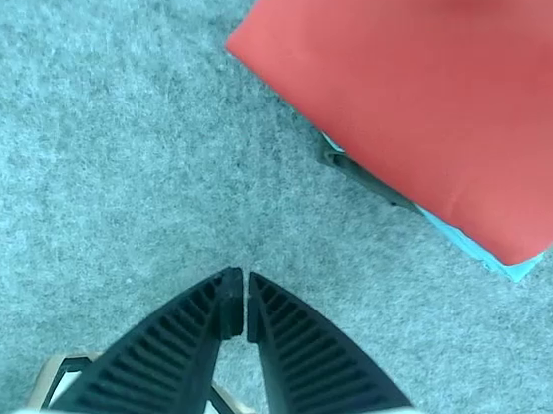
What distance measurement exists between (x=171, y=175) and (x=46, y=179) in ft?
0.20

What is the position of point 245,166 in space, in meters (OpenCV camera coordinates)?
(-0.016, -0.021, 0.234)

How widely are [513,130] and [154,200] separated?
168 millimetres

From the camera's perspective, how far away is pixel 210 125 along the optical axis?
22.7cm

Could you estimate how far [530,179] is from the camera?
16.3cm

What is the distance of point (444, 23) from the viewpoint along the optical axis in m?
0.17

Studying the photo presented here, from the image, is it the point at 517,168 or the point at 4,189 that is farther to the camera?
the point at 4,189

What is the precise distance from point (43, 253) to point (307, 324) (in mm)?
184

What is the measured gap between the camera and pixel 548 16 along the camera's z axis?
173 mm

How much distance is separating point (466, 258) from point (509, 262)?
88mm

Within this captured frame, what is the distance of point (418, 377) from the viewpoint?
0.28 meters

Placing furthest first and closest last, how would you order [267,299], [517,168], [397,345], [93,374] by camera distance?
1. [397,345]
2. [517,168]
3. [267,299]
4. [93,374]

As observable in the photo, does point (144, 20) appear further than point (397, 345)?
No

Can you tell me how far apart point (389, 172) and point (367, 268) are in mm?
95

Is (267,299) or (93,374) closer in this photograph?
(93,374)

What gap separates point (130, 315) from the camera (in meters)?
0.25

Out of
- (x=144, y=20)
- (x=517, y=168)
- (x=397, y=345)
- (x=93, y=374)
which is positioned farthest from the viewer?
(x=397, y=345)

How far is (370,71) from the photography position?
16.9cm

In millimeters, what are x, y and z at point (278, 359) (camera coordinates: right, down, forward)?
(0, 33, 98)

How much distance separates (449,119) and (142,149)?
0.475ft

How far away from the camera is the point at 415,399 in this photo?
0.28 m

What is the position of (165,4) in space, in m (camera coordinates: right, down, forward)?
(-0.051, -0.094, 0.210)

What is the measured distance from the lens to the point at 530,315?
0.892 feet
